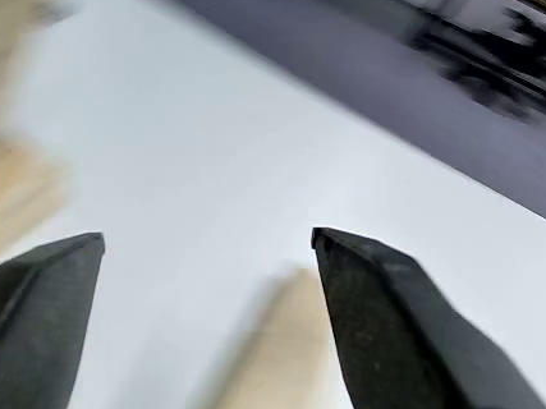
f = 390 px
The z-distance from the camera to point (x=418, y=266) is 3.0 in.
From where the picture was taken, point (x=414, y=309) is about 2.6 in away.
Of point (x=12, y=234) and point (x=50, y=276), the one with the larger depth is point (x=12, y=234).
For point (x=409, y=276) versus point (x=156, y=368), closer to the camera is point (x=409, y=276).
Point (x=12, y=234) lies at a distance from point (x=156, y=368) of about 3.5 in.
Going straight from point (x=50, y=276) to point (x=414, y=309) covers 2.5 in.
